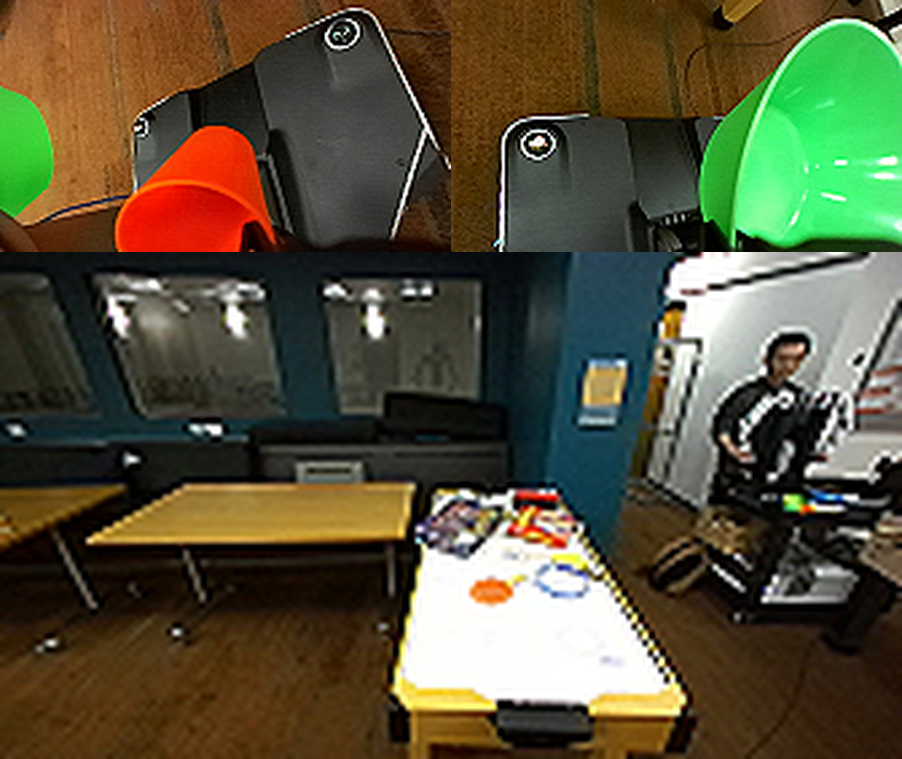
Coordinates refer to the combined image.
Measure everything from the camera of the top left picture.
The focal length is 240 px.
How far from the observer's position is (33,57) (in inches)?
72.78

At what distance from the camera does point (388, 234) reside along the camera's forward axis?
1.107ft

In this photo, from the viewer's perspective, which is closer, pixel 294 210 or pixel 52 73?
pixel 294 210

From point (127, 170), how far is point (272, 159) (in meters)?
0.919

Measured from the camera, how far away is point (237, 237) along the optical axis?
155 millimetres

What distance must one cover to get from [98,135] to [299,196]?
1.209 m

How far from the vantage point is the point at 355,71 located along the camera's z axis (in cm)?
40.0

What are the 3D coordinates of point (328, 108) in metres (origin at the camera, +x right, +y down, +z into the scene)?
(0.177, -0.030, 0.413)

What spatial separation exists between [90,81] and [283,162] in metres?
1.348

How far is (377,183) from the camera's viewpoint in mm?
355

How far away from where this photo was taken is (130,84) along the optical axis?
1185mm

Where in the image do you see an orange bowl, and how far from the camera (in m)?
(194,194), 0.156 m

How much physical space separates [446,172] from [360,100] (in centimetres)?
16.0

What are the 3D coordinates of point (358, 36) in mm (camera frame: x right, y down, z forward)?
(220, -149, 400)

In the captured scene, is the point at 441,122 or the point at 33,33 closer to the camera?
the point at 441,122

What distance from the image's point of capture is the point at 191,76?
3.203ft

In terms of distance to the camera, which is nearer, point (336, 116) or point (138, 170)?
point (336, 116)

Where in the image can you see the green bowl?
(19,162)

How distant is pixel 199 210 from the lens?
0.157 metres
